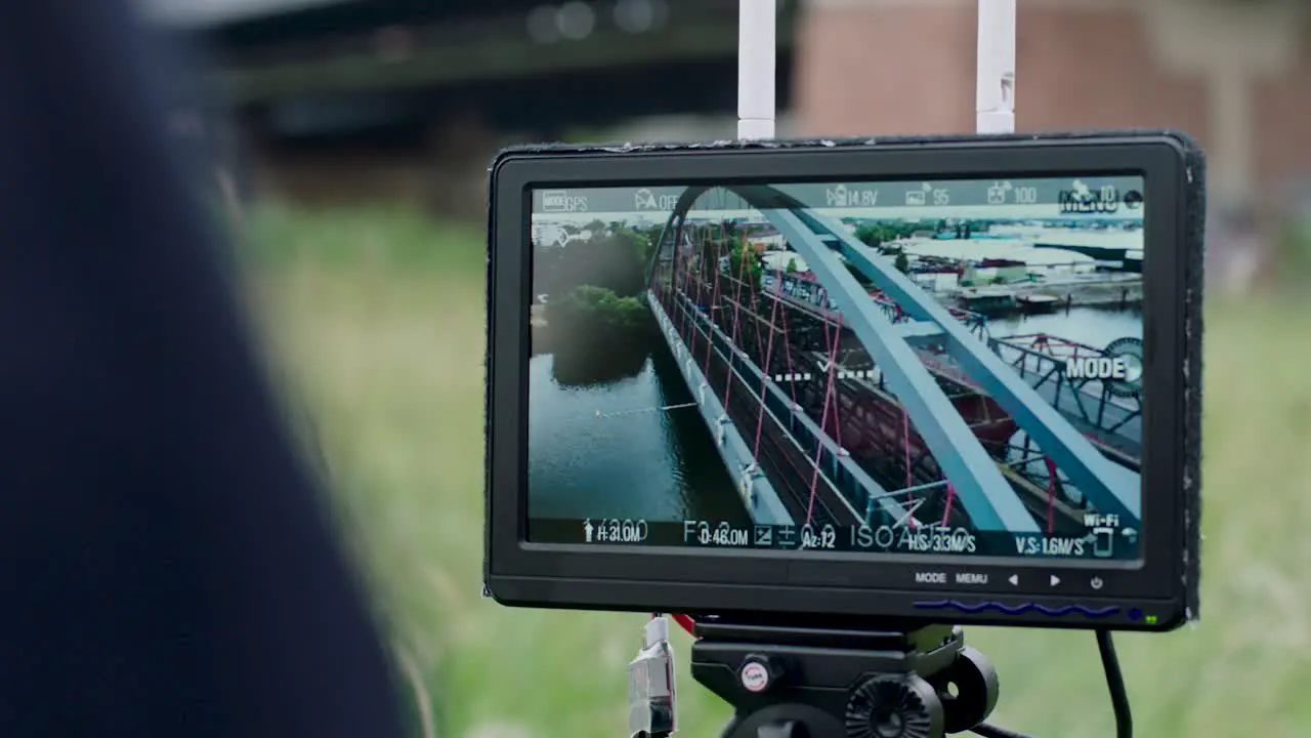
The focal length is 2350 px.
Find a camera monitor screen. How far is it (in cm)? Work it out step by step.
Location: (848, 378)
Edge pixels: (492, 378), (1199, 378)
Apparent span = 1199 - 492 = 707 px
True span ≈ 20.6 cm
Distance = focal length * true span / apparent span = 2350 * 20.6 / 707 = 68.5 cm
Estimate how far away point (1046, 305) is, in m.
0.665
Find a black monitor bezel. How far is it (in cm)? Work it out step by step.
Location: (842, 570)
Edge pixels: (491, 412), (1193, 386)
Apparent span = sqrt((1193 - 491)^2 + (412 - 386)^2) = 702 px
True span ≈ 20.4 cm
Distance = focal length * true span / apparent span = 2350 * 20.4 / 702 = 68.3 cm
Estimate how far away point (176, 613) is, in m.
0.750
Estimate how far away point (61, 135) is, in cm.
75.2
